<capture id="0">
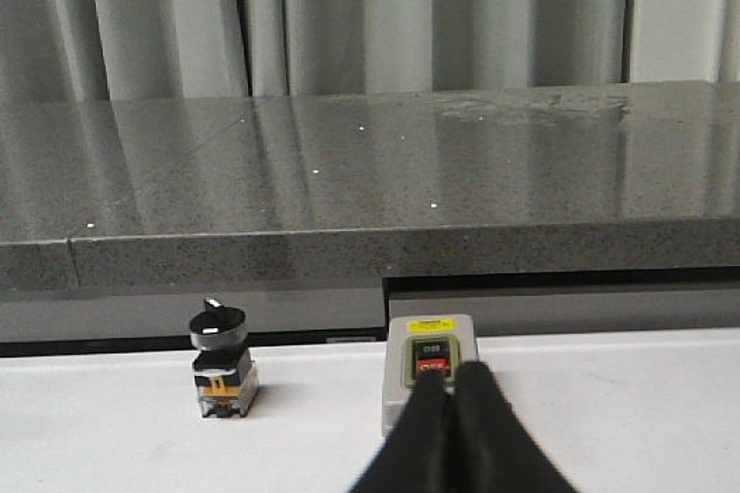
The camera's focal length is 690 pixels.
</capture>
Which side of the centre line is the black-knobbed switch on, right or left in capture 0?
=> Left
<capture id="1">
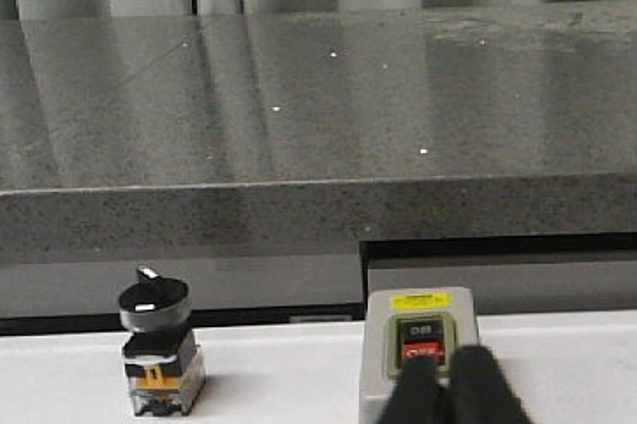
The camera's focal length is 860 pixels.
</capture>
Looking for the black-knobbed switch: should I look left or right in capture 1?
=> Left
